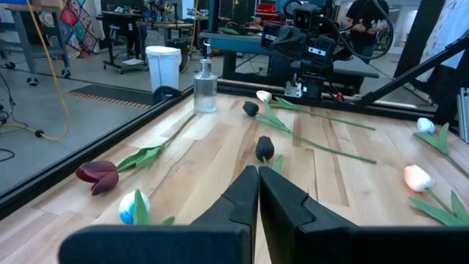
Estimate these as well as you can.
Is the gripper's horizontal pixel coordinate smaller or larger than the long leaf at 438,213's, when x is measured from the left edge of the camera image? Answer: smaller
Reading the photo as a north-up map, which of the dark-headed tulip at 97,172 or the long leaf would you reach first when walking in from its southern edge? Answer: the long leaf
Which way, left or right, should the view swing so the shot moves off the long leaf and onto the dark tulip at 264,147? Answer: left
In a mirrored copy of this image, which would be further left, the dark tulip at 264,147 or the dark-headed tulip at 97,172? Answer: the dark tulip
